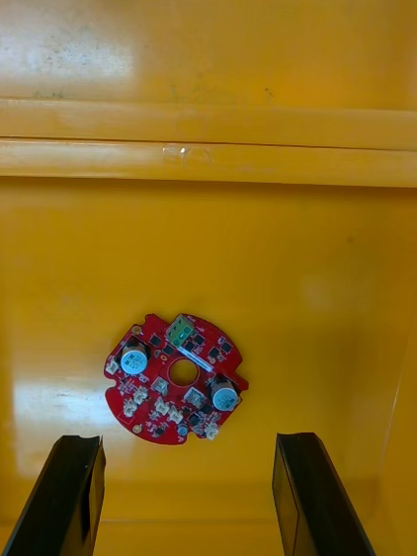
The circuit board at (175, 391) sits 10.1 inches from the camera.
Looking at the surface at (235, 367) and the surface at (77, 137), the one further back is the surface at (235, 367).
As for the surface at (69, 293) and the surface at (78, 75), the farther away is the surface at (69, 293).
